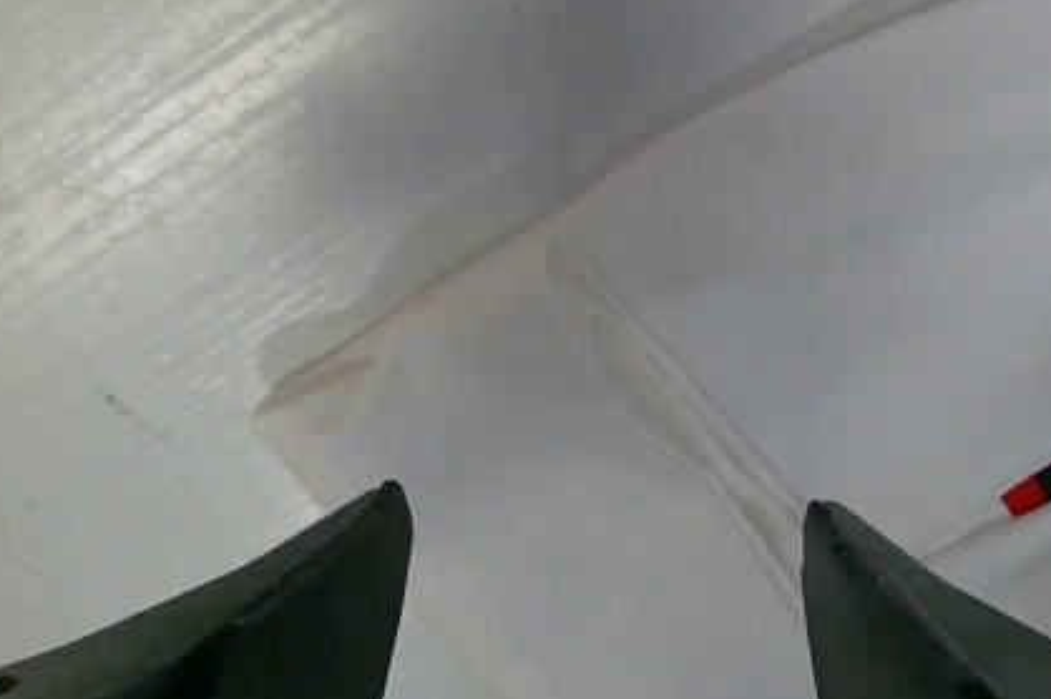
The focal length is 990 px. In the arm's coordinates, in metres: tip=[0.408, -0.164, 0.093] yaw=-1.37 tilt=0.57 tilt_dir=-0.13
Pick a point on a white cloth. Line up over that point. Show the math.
White cloth: pixel (883, 282)
Spot straight below the gripper: (548, 363)
Error right in the picture: about 0.079 m
Error up in the picture: about 0.016 m
Picture right, in the arm's axes = (cos(yaw), sin(yaw)) = (cos(-1.37), sin(-1.37)) = (0.199, -0.980)
Picture up, in the arm's axes = (-sin(yaw), cos(yaw)) = (0.980, 0.199)
Move = error right * picture right + error up * picture up = 0.079 * (0.199, -0.980) + 0.016 * (0.980, 0.199) = (0.031, -0.074) m
Goal = tip + move = (0.408, -0.164) + (0.031, -0.074) = (0.439, -0.238) m
Distance to move = sqrt(0.031^2 + (-0.074)^2) = 0.080 m
Lined up already (within 0.02 m)? 0.080 >= 0.02, so no
